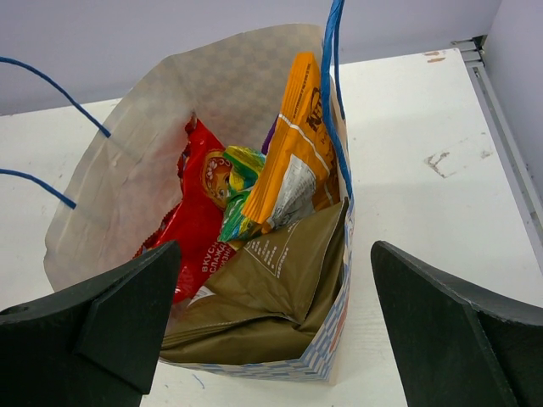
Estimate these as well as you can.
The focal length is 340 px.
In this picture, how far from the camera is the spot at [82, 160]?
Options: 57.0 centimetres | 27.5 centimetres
27.5 centimetres

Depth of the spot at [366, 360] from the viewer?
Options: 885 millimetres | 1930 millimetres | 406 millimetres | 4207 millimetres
406 millimetres

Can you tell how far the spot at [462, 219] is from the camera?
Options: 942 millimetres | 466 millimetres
466 millimetres

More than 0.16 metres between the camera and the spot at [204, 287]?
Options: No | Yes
Yes

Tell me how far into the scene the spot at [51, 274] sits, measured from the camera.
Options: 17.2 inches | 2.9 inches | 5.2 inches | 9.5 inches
9.5 inches

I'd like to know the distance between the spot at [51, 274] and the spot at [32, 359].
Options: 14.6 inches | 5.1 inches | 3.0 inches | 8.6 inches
8.6 inches

